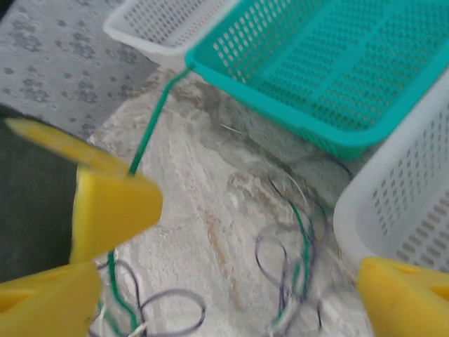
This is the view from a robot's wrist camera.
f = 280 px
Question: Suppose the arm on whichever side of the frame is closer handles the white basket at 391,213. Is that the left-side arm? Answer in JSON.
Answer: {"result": "no"}

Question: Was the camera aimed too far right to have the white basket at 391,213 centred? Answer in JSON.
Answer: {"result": "no"}

